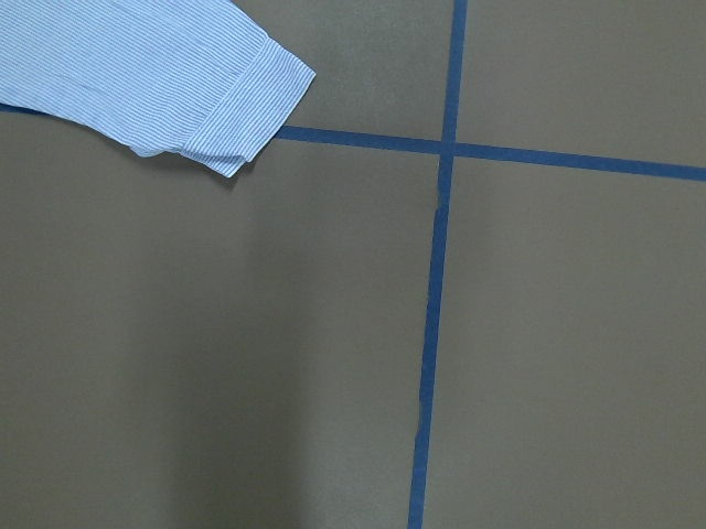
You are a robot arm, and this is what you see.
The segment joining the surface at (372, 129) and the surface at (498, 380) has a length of 8.0 in.
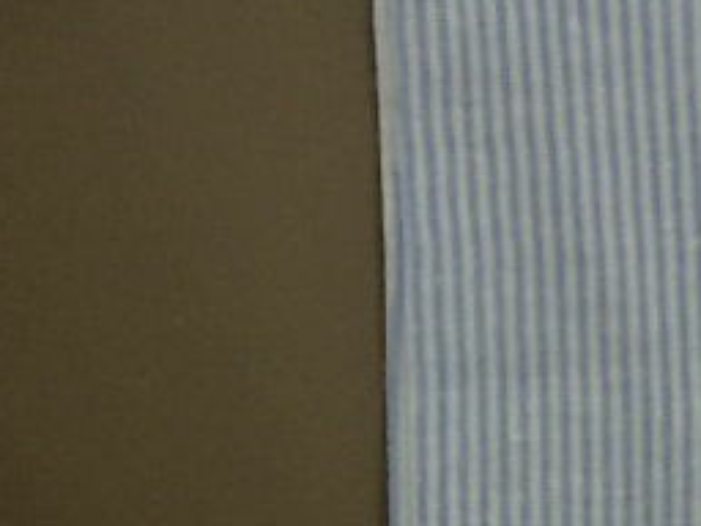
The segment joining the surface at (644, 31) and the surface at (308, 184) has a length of 1.8 in.
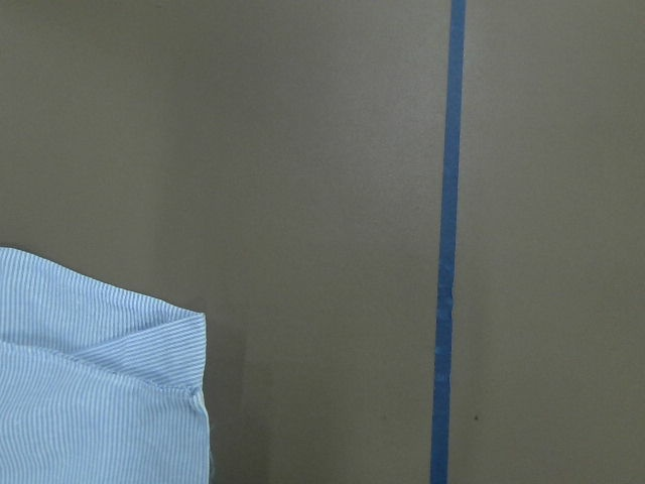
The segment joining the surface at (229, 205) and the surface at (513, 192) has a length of 7.3 in.
